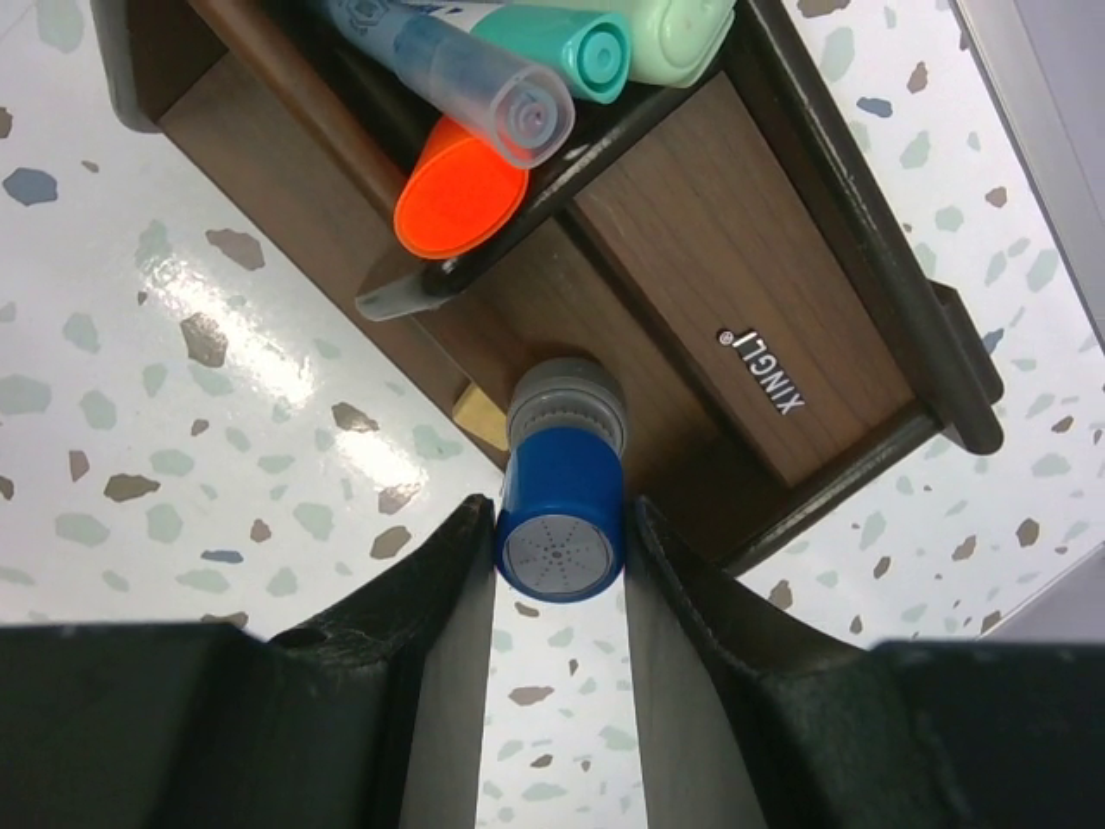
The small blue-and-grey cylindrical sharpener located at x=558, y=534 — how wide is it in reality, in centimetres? 2.4
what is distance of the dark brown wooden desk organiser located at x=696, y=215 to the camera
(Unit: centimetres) 14.1
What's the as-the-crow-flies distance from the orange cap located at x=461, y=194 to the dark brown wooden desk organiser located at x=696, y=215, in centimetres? 5.3
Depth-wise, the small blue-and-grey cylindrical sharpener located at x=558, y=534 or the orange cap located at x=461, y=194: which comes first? orange cap
